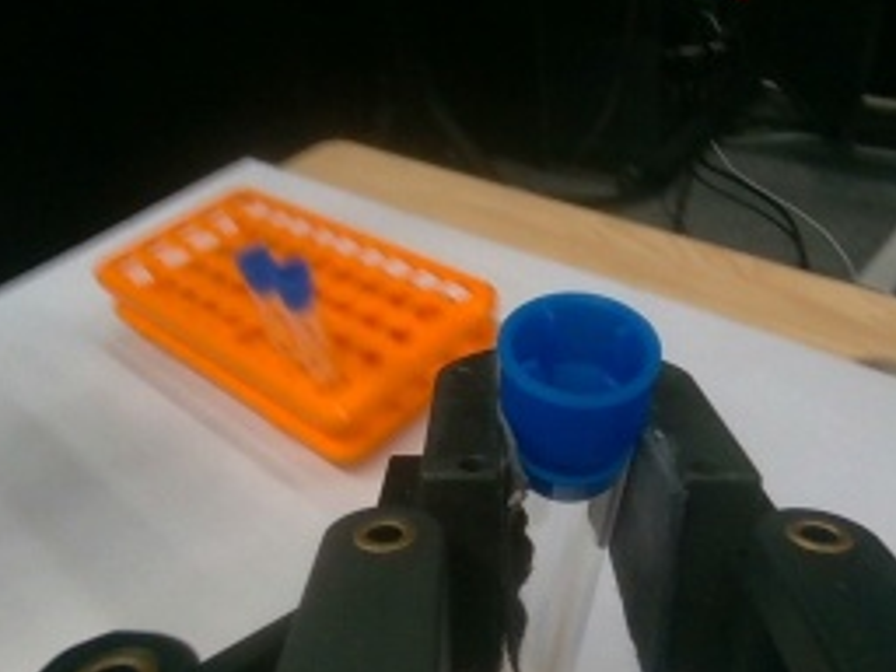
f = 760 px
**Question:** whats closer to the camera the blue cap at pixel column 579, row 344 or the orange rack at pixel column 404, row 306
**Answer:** the blue cap

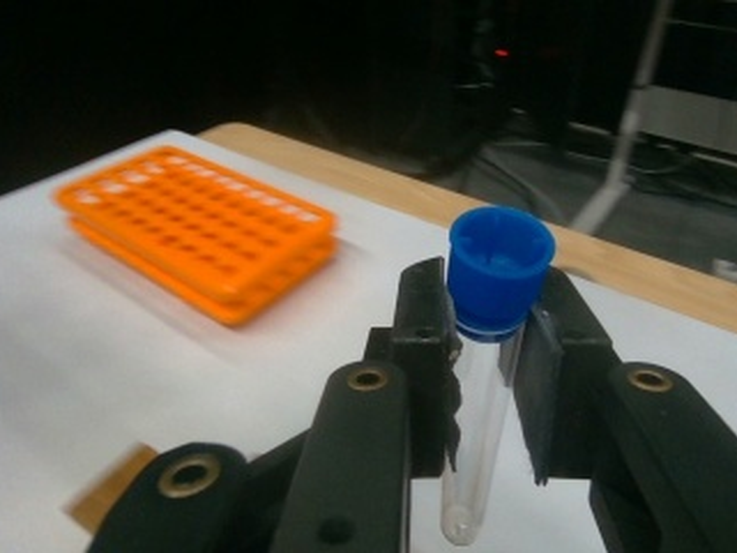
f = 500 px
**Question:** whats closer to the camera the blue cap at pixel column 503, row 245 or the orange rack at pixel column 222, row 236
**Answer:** the blue cap

